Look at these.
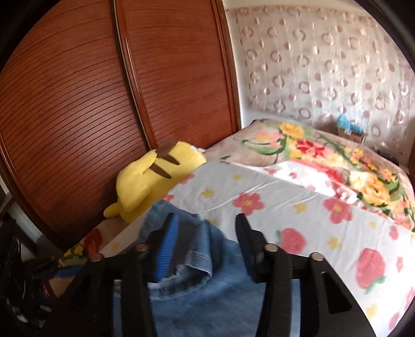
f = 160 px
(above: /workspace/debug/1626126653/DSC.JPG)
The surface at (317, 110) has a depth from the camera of 52 inches.
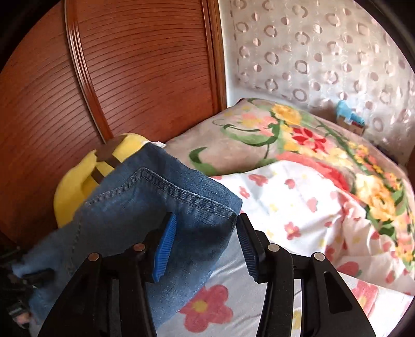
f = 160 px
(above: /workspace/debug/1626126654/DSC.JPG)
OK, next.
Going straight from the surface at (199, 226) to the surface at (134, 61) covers 21 inches.
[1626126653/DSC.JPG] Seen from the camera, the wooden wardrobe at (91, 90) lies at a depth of 17 inches.
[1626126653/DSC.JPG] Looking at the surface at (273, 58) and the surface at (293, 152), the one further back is the surface at (273, 58).
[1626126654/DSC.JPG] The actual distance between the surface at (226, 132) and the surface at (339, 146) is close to 23 inches.
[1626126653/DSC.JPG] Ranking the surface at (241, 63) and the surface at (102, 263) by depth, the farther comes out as the surface at (241, 63).
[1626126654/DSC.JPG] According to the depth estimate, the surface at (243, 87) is 59 inches from the camera.
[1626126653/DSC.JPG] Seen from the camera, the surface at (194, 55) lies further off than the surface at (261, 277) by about 24 inches.
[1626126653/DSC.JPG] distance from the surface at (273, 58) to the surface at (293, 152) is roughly 49 inches
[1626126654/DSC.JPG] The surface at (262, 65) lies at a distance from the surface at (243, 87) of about 14 inches.
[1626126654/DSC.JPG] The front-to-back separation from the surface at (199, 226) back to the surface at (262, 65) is 43 inches.
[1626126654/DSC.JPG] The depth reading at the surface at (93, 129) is 15 inches.
